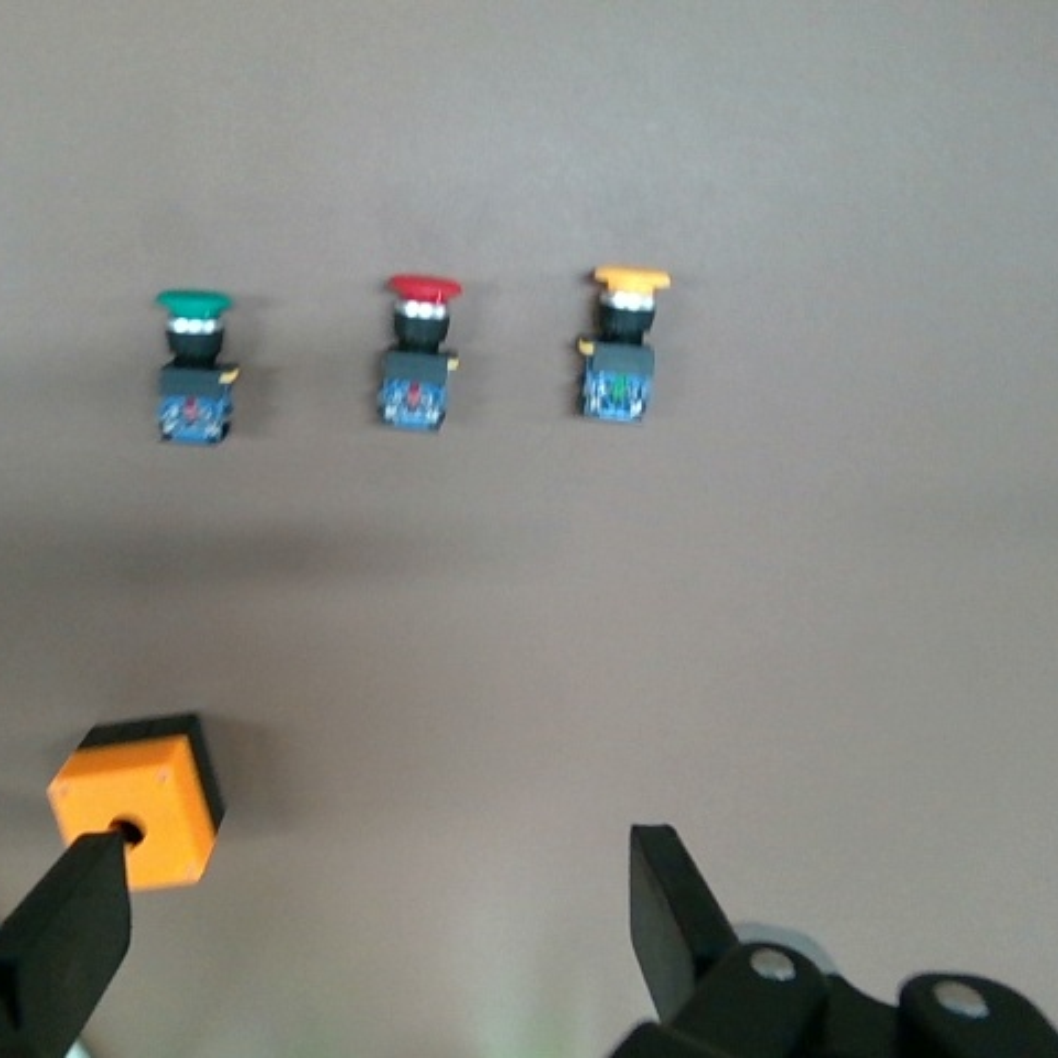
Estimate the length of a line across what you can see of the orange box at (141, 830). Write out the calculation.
Physical span ≈ 9.9 cm
Edges: (120, 724), (153, 888)
Span in the image = sqrt((153 - 120)^2 + (888 - 724)^2) = 167 px
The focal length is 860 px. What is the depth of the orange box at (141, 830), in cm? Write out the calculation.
Distance from the camera = focal length * physical span / span in the image = 860 * 9.9 / 167 = 51.0 cm
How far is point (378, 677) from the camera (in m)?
0.528
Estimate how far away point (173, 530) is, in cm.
49.8
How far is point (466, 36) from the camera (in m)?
0.419
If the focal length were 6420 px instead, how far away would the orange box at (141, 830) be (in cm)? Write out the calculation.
Distance from the camera = focal length * physical span / span in the image = 6420 * 9.9 / 167 = 380.6 cm
